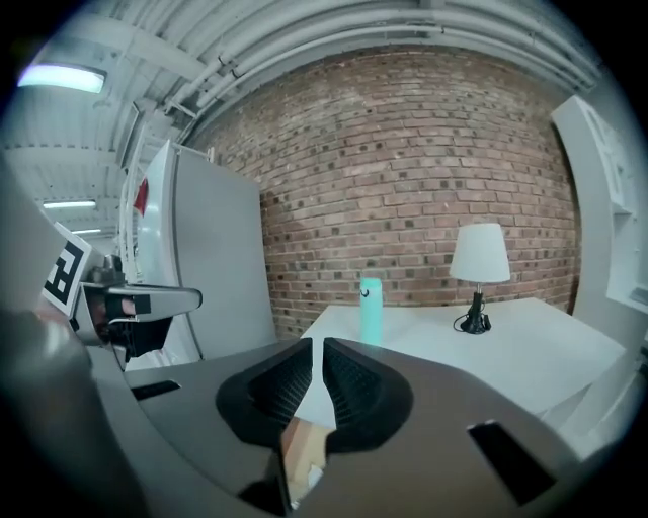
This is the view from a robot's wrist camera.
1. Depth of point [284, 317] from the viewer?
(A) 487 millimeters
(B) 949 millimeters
(B)
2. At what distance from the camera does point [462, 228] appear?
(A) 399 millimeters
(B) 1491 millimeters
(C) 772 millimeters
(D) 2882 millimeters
(A)
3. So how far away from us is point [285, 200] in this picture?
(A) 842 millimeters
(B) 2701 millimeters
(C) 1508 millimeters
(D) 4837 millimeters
(A)
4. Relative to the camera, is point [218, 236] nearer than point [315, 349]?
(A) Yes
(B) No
(B)
